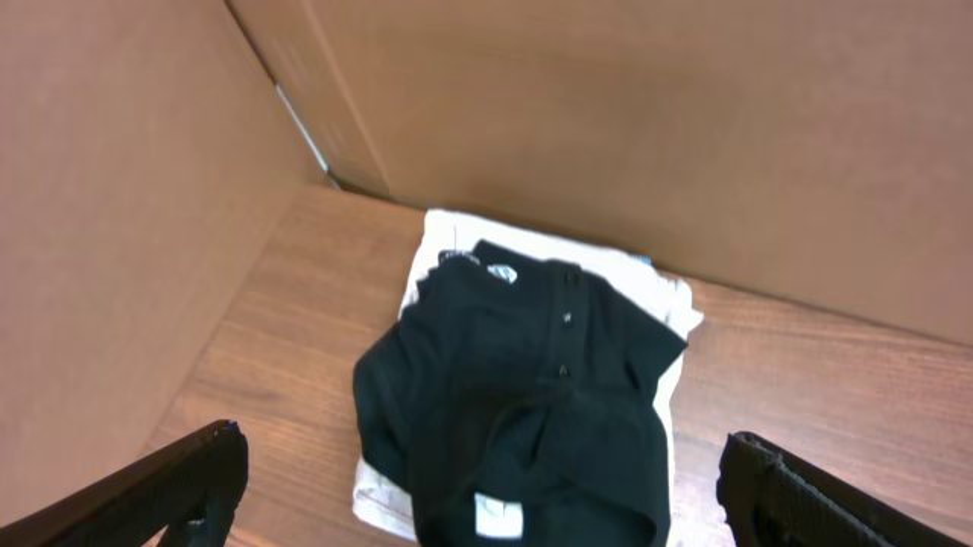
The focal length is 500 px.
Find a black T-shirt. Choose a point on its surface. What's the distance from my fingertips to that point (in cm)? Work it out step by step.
Where the fingertips would meet: pixel (483, 449), depth: about 9.5 cm
Black T-shirt: pixel (532, 411), depth: about 33.5 cm
Forward = object depth - fingertip depth = 33.5 - 9.5 = 24.0 cm
Right of the fingertips: about 3.1 cm
Down from the fingertips: about 5.9 cm
Straight-line distance = sqrt(forward^2 + right^2 + down^2) = sqrt(24.0^2 + 3.1^2 + 5.9^2) = 24.9 cm
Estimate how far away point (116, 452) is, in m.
0.468
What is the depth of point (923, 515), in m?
0.418
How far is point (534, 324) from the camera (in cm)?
36.3
